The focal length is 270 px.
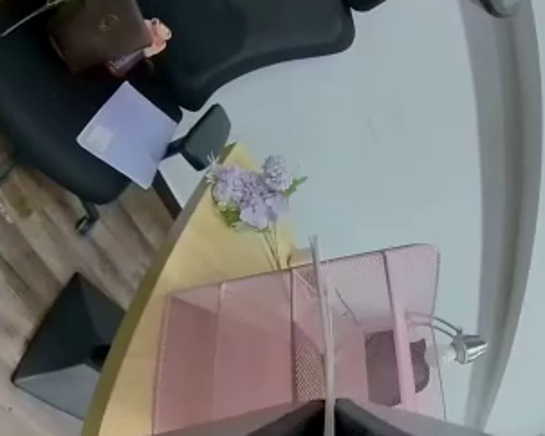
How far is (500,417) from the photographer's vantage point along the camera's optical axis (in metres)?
1.321

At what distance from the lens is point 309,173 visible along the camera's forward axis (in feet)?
3.427

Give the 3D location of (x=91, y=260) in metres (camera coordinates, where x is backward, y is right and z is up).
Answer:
(-0.915, -0.652, -0.128)

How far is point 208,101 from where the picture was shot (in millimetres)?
994

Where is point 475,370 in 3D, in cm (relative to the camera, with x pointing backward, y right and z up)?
(-134.4, 137.5, -102.4)

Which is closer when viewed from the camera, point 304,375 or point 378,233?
point 304,375

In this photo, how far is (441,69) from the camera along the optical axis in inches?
29.18

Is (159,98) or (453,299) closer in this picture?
(159,98)

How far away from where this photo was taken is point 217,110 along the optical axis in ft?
2.315

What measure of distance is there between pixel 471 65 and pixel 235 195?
87.2cm

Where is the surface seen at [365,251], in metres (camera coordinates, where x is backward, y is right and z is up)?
(-1.141, 0.406, -0.141)

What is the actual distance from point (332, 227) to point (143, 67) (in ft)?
2.901

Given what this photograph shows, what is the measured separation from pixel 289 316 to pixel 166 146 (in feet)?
2.197

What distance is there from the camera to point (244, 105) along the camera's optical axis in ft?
3.206

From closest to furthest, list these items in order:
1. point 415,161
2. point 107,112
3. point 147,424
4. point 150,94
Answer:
1. point 147,424
2. point 107,112
3. point 150,94
4. point 415,161

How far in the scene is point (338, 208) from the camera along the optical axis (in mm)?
1080

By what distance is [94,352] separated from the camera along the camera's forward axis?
75.5cm

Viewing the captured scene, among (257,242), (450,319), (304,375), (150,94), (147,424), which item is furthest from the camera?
(450,319)

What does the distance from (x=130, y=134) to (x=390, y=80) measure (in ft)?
2.530

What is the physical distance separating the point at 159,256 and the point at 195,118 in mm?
853

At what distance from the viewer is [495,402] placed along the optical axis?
1.241 m

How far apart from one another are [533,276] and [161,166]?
169.2 cm

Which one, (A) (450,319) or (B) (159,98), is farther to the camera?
(A) (450,319)
